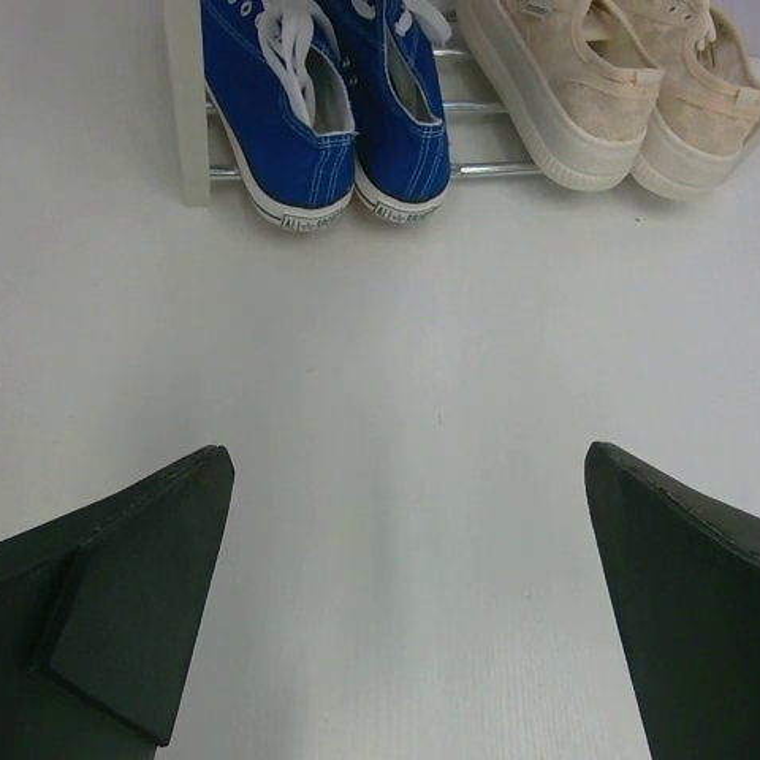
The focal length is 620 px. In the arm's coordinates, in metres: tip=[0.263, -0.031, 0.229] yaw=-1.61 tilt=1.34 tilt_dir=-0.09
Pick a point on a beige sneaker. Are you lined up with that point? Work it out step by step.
Beige sneaker: at (578, 94)
Going straight down, the gripper lands at: (321, 588)
Gap right in the picture: about 0.141 m
Gap up in the picture: about 0.307 m
Picture right, in the arm's axes = (cos(yaw), sin(yaw)) = (cos(-1.61), sin(-1.61)) = (-0.039, -0.999)
Picture up, in the arm's axes = (-sin(yaw), cos(yaw)) = (0.999, -0.039)
Move = gap right * picture right + gap up * picture up = 0.141 * (-0.039, -0.999) + 0.307 * (0.999, -0.039) = (0.301, -0.153) m
New position = tip + move = (0.263, -0.031) + (0.301, -0.153) = (0.564, -0.184) m
Distance to move = sqrt(0.301^2 + (-0.153)^2) = 0.338 m
Lined up (within 0.02 m)? 0.338 >= 0.02, so no
